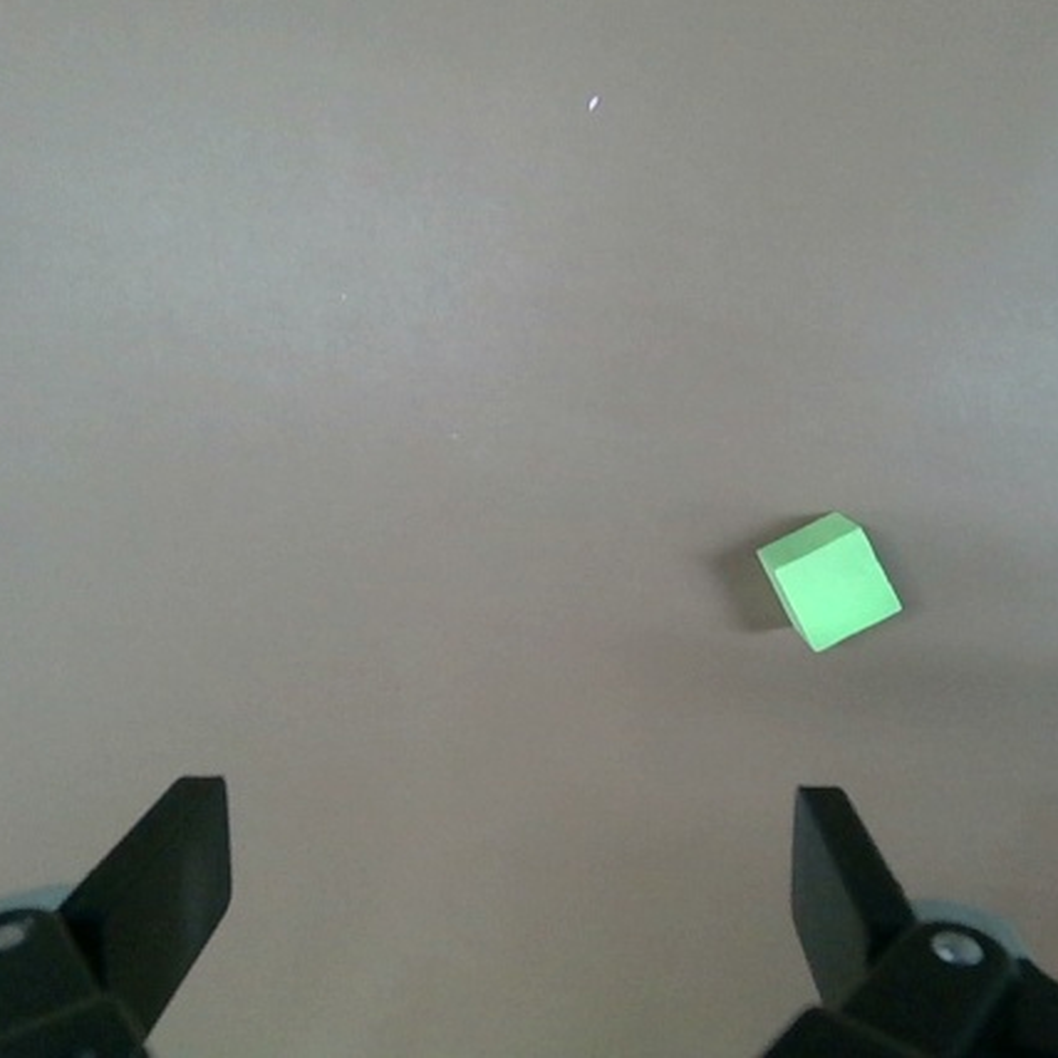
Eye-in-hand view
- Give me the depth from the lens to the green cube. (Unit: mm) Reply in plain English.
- The depth is 595 millimetres.
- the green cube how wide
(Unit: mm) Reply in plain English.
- Probably around 63 millimetres.
